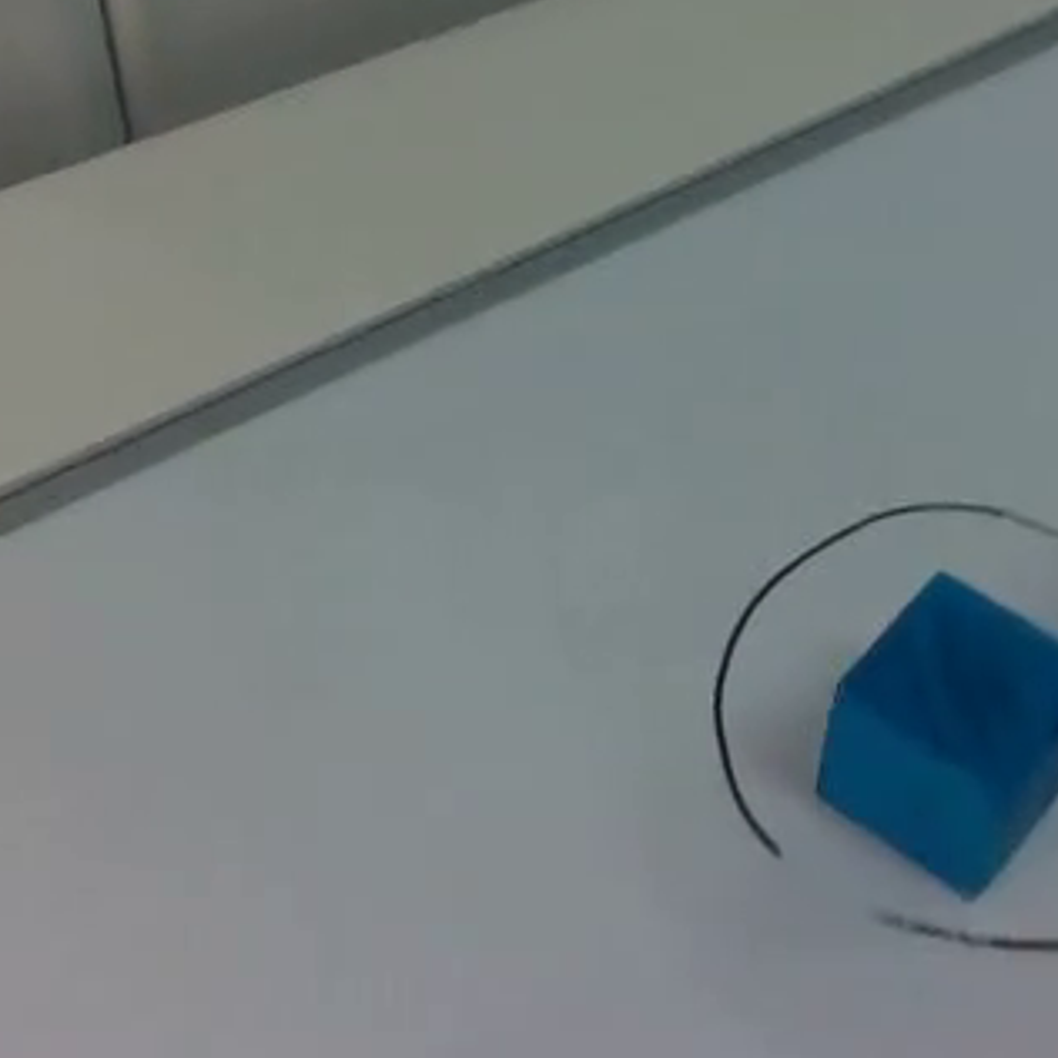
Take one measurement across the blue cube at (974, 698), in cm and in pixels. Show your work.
Real span ≈ 6.7 cm
Endpoints: (879, 839), (1028, 620)
Apparent span = √((1028 − 879)² + (839 − 620)²) = 265 px
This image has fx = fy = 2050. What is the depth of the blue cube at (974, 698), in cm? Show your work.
Distance = focal length × real span ÷ apparent span = 2050 × 6.7 ÷ 265 = 51.8 cm
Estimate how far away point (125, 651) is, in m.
0.563
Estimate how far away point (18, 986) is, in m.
0.495
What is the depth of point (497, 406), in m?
0.631
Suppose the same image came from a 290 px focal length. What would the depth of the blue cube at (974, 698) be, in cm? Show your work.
Distance = focal length × real span ÷ apparent span = 290 × 6.7 ÷ 265 = 7.3 cm
